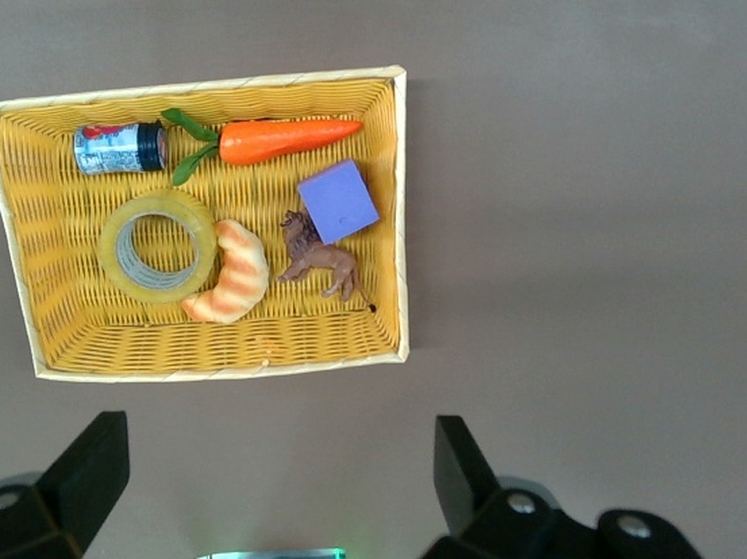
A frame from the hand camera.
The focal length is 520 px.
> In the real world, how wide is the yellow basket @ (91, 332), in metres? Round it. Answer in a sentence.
The span of the yellow basket @ (91, 332) from edge to edge is 0.38 metres.
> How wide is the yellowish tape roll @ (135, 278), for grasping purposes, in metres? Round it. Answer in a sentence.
To fit around the yellowish tape roll @ (135, 278), the fingers should spread 0.12 metres.
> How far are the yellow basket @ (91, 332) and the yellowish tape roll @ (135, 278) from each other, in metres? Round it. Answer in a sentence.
The distance separating the yellow basket @ (91, 332) and the yellowish tape roll @ (135, 278) is roughly 0.10 metres.
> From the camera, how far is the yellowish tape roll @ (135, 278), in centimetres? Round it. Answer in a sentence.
The depth of the yellowish tape roll @ (135, 278) is 54 centimetres.
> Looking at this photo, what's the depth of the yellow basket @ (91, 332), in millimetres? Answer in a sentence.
Along the camera's viewing axis, the yellow basket @ (91, 332) is 583 millimetres out.
